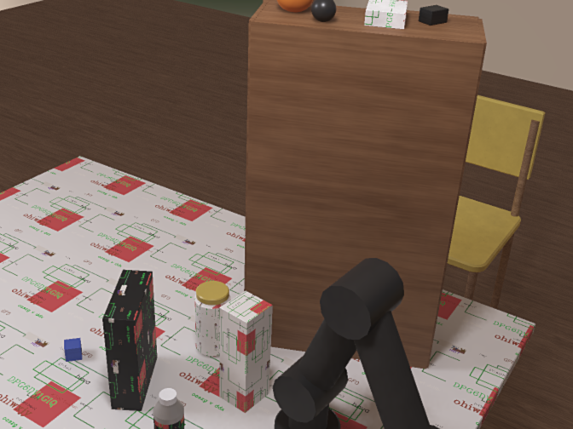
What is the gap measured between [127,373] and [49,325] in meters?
0.341

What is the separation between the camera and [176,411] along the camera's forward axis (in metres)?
1.311

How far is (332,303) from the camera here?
3.741 ft

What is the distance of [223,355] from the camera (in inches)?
55.32

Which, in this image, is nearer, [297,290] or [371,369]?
[371,369]

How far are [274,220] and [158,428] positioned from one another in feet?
1.428

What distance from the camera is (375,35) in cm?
123.7

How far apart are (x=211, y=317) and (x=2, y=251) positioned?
26.43 inches

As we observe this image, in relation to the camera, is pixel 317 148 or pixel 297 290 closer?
pixel 317 148

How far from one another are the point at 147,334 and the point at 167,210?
27.07 inches

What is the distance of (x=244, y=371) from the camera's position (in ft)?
4.535

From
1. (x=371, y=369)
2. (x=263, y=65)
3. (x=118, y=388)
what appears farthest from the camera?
(x=118, y=388)

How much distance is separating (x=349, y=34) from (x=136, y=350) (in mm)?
667

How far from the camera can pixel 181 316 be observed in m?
1.681

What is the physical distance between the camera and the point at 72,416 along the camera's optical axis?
140.8cm

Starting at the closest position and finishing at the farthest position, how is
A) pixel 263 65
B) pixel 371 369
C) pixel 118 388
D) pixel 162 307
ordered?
pixel 371 369 → pixel 263 65 → pixel 118 388 → pixel 162 307

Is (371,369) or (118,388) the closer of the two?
(371,369)

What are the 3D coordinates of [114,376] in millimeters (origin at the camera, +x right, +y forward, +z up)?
(-315, 1385, -298)

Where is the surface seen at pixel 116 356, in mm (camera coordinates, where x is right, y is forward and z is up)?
(-306, 1360, -256)

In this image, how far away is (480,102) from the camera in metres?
2.540

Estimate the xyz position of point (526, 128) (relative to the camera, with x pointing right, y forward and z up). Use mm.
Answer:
(798, 2486, 288)

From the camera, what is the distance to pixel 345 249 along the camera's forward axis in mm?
1451

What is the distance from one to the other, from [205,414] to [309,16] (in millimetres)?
758
